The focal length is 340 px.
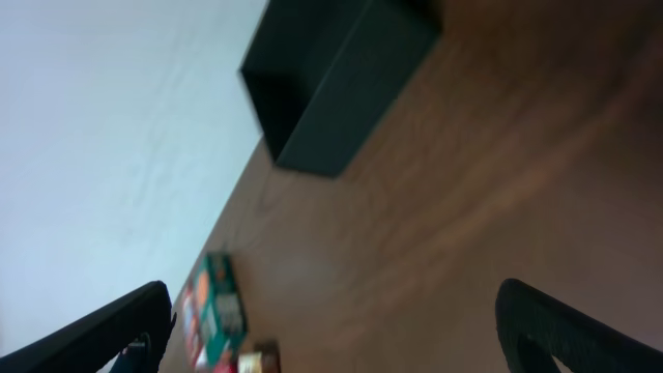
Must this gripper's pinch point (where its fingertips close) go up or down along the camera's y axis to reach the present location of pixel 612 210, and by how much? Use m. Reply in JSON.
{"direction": "up", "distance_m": 0.021}

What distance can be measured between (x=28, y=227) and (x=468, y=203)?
0.73 m

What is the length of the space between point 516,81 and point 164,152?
521 millimetres

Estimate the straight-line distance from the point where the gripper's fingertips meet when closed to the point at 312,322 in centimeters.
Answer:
31.0

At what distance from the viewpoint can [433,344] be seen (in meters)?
0.26

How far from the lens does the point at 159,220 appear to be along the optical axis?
67.6 cm

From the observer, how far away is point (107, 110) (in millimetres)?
477

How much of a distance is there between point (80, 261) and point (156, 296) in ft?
2.60

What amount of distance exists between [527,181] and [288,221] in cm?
29.9

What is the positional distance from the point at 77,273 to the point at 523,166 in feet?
2.88

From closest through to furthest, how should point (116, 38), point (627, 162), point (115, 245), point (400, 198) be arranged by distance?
1. point (627, 162)
2. point (400, 198)
3. point (116, 38)
4. point (115, 245)

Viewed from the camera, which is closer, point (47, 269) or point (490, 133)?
point (490, 133)

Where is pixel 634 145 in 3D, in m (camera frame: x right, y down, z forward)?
(0.162, -0.021, 0.176)

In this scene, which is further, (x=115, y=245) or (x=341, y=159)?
(x=115, y=245)

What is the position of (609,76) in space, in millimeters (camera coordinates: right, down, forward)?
(159, -61, 188)

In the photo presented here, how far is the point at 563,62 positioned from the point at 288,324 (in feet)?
1.25

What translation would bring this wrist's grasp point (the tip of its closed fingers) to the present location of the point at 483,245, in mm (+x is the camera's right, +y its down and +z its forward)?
(109, 7, 139)

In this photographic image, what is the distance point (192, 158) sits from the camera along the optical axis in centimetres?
58.2

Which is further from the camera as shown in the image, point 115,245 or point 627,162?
point 115,245

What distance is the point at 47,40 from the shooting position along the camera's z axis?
395 mm

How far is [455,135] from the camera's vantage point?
0.864 ft

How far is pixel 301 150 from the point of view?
32.8 cm

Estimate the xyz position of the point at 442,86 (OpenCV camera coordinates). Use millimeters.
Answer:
(95, -82, 278)

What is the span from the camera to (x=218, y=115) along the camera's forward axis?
53.4cm

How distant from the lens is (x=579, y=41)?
0.20m

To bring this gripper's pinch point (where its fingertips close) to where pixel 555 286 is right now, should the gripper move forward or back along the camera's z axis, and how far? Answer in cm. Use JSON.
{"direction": "forward", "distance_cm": 10.1}

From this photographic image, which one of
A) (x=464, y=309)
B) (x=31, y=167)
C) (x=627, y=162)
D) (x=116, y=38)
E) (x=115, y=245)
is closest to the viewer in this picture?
(x=627, y=162)
